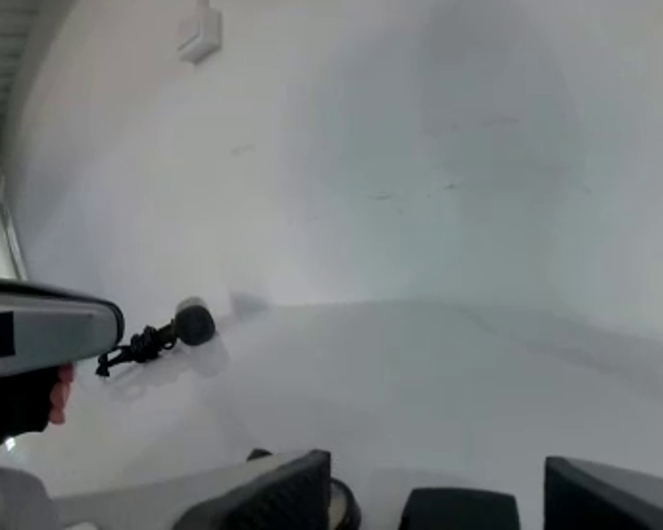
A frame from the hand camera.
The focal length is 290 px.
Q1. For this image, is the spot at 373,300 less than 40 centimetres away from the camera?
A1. no

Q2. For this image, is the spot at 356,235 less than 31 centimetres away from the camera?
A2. no

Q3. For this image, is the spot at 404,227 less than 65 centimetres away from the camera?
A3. yes

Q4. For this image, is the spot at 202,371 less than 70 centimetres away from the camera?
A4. yes

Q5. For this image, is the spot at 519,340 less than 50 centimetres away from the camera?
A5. yes

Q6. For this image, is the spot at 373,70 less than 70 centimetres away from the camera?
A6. yes

